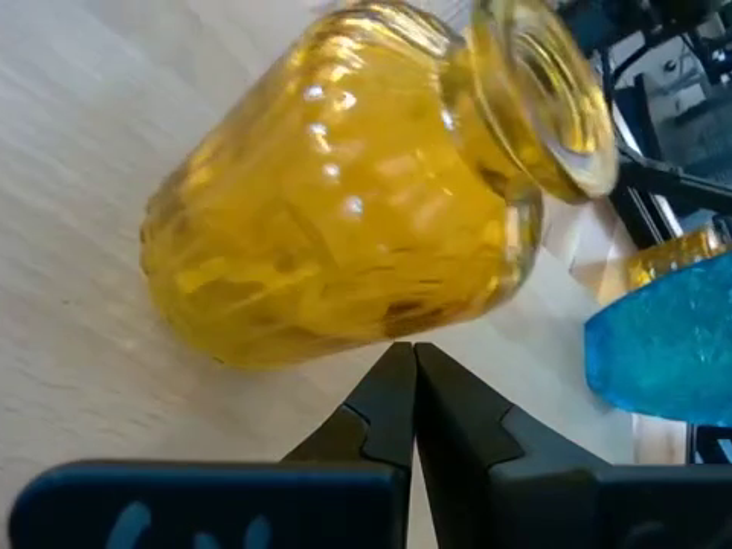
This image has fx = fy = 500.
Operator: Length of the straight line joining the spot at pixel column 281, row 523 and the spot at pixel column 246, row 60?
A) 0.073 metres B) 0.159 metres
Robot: B)
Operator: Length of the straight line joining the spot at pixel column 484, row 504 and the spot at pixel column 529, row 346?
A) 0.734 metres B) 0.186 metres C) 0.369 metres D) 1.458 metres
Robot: B)
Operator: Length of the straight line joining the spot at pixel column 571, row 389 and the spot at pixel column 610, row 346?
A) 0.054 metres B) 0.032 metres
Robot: B)
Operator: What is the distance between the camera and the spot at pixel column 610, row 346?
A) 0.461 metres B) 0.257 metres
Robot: B)
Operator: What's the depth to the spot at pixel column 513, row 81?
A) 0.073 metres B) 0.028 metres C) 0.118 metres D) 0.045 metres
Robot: A)
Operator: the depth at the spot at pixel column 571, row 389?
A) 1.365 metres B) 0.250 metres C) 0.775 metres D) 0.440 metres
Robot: B)
